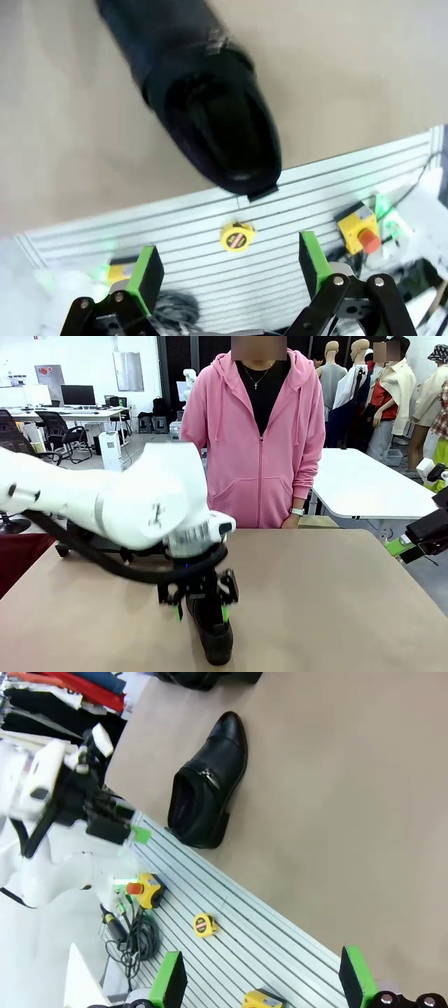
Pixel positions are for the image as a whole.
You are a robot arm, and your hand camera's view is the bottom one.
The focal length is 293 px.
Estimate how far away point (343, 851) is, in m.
0.401
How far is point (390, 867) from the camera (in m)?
0.361
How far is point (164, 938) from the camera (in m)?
0.826
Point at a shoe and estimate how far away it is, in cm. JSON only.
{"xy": [206, 781], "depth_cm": 46.6}
